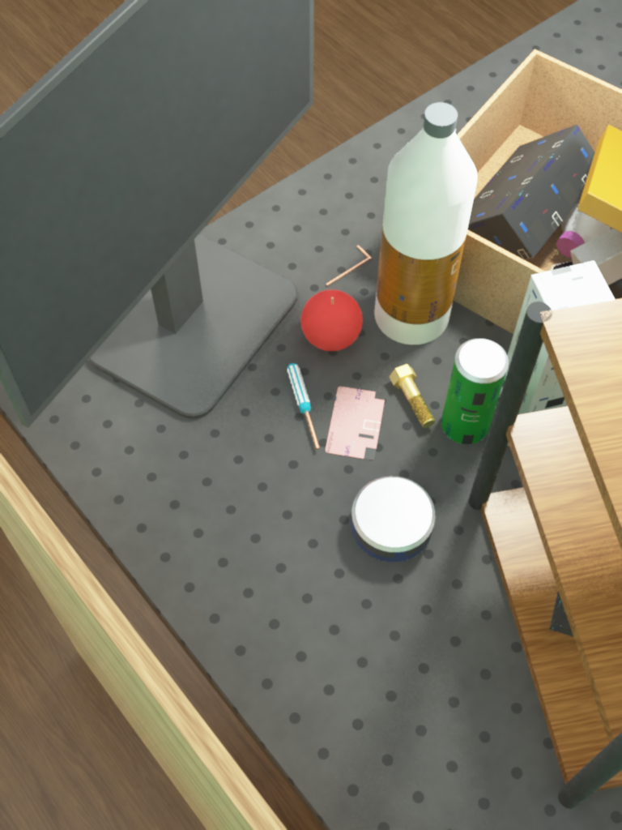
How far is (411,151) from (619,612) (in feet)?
1.514

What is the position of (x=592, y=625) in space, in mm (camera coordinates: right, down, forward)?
(230, 172, 847)

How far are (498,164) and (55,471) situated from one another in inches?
26.85

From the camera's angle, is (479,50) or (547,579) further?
(479,50)

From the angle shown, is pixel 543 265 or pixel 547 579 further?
pixel 543 265

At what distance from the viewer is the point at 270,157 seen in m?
2.628

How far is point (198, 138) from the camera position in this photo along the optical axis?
100.4 centimetres

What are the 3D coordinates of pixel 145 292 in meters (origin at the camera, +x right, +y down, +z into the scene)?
(-0.169, -0.125, 1.060)

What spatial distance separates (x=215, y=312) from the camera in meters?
1.210

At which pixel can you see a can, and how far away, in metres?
(392, 519), 1.050 metres

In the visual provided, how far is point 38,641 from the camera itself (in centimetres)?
198.9

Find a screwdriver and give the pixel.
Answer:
(301, 395)

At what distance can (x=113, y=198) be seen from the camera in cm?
92.3

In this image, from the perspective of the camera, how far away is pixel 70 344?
38.51 inches

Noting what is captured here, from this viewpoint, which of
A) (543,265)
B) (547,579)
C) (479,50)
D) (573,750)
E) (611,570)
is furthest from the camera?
(479,50)

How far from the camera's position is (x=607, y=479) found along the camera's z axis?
73.3 centimetres

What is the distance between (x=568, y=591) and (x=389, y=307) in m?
0.418

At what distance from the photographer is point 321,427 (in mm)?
1144

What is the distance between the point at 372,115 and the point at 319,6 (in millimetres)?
451
